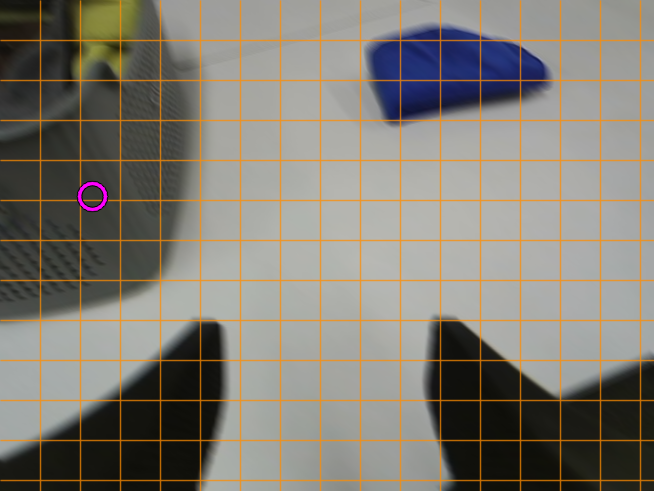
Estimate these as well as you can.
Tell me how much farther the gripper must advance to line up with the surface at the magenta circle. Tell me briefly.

238 millimeters from the fingertips.

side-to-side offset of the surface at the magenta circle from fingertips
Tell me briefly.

Approximately 158 millimeters left.

